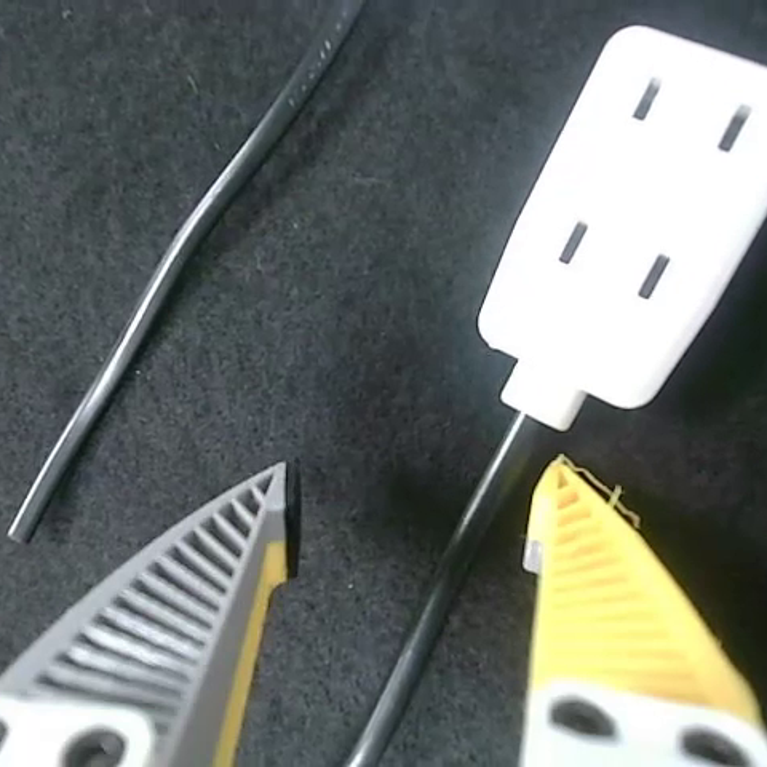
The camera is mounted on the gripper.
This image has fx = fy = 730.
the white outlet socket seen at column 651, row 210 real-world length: 4.8 cm
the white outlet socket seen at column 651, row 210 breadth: 3.0 cm
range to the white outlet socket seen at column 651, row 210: 10.3 cm
